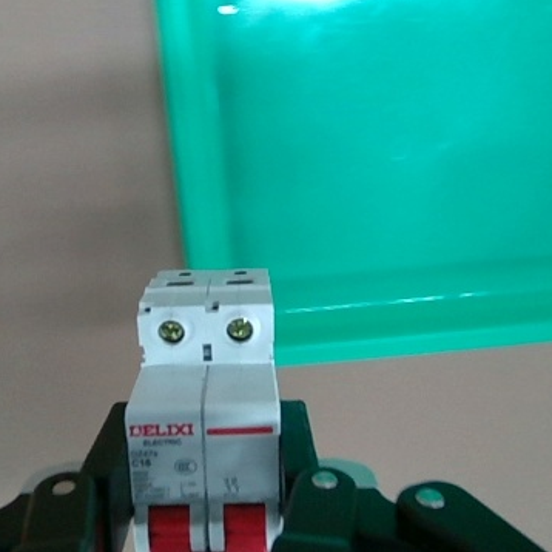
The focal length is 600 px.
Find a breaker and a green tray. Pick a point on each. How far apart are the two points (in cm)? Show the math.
Breaker: at (204, 409), depth: about 13.6 cm
Green tray: at (451, 116), depth: about 37.3 cm
Gap across the image: about 17.3 cm
Depth gap = 37.3 - 13.6 = 23.7 cm
Straight-line distance = sqrt(gap across the image^2 + depth gap^2) = sqrt(17.3^2 + 23.7^2) = 29.3 cm
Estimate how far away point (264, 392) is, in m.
0.14
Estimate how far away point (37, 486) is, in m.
0.12
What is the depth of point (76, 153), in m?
0.37
